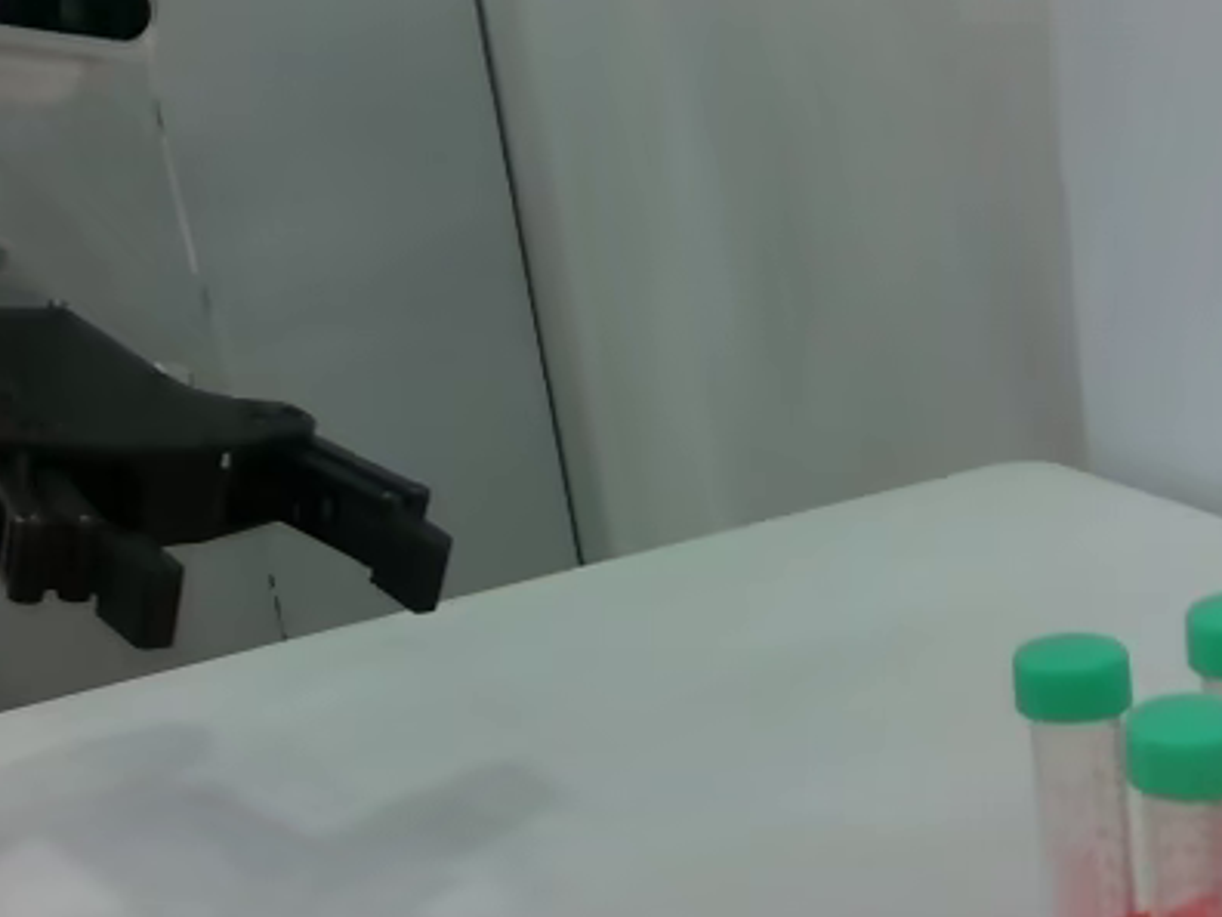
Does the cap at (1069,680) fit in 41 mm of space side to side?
Yes

